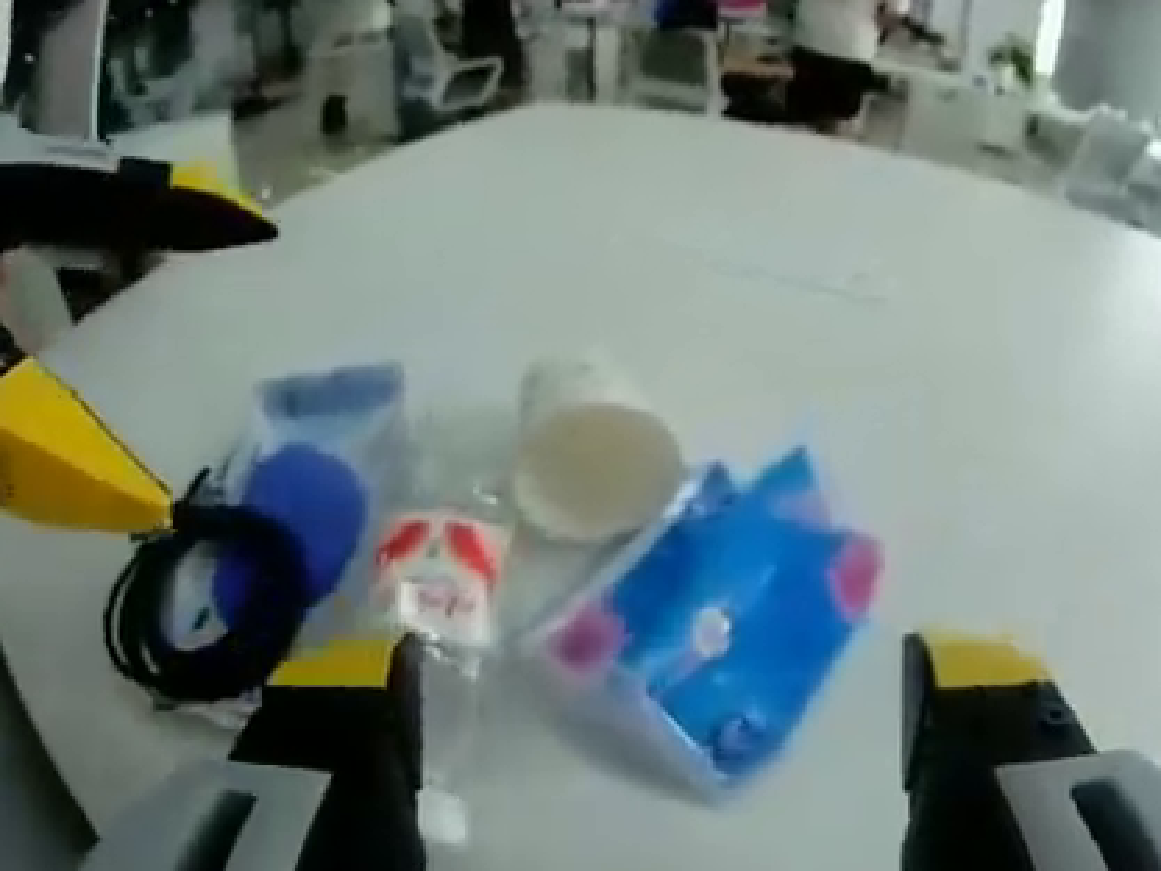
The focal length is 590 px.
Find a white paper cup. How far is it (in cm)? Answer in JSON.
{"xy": [599, 463], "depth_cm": 24.6}
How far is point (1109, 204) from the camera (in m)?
1.840
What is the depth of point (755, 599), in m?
0.213
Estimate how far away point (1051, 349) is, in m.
0.419
